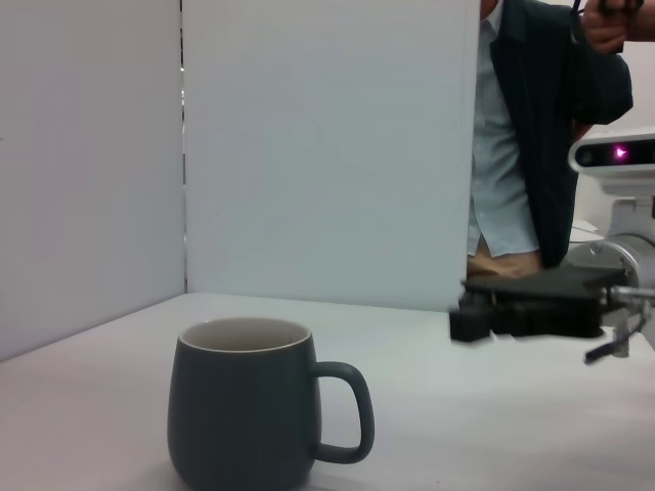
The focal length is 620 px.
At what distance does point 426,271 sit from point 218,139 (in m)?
0.329

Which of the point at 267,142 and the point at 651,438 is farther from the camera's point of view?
the point at 267,142

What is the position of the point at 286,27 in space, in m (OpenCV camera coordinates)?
(-0.043, -0.278, 0.788)

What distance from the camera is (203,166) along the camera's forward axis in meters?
0.857

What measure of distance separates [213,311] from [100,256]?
0.511 feet

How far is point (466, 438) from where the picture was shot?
448mm

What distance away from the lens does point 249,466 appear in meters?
0.340

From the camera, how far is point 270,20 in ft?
2.602

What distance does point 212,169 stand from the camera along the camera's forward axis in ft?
2.802

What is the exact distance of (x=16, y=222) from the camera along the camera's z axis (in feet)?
1.948

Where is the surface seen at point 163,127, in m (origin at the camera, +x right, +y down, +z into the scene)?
(-0.203, -0.156, 0.809)

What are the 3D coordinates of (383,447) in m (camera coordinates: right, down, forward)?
(0.043, 0.138, 0.432)

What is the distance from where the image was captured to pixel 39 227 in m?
0.620

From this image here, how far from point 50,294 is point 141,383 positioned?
0.550 feet

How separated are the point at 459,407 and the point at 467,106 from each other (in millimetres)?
386

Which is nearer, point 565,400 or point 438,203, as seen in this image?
point 565,400

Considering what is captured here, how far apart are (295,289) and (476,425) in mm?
414

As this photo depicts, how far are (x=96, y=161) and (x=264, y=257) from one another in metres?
0.257

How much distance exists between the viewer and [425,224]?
2.553 ft

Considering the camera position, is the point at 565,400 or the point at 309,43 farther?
the point at 309,43

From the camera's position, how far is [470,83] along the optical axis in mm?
735
